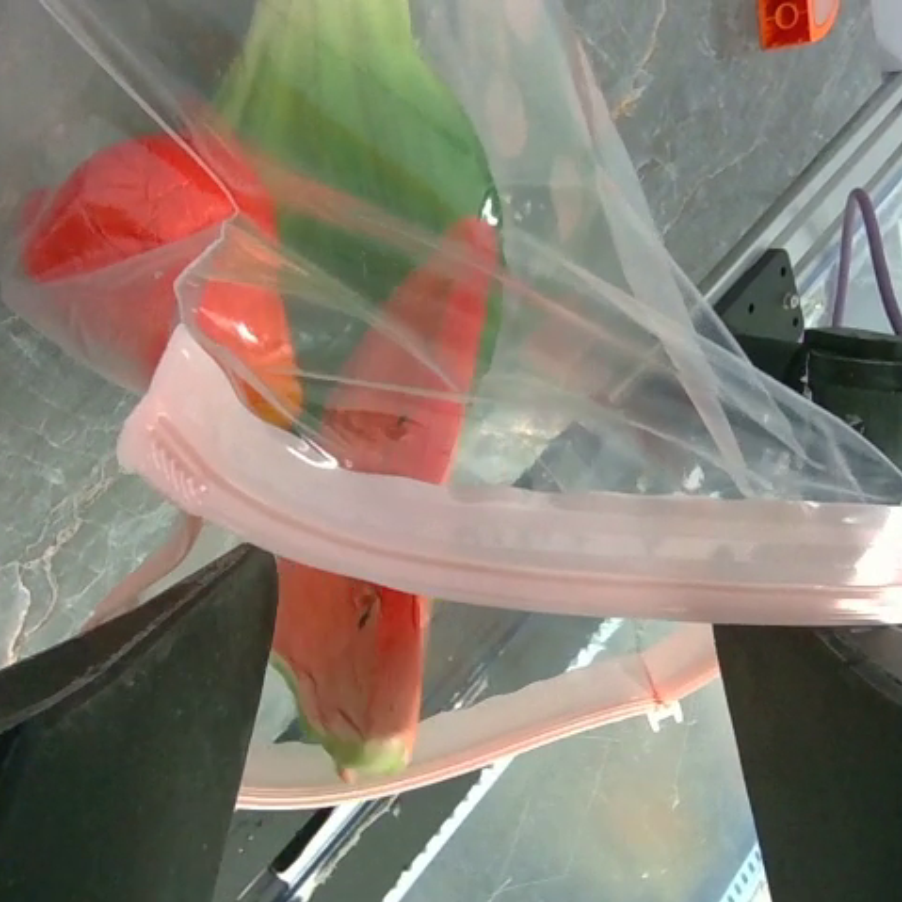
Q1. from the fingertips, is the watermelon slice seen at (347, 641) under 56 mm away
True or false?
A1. true

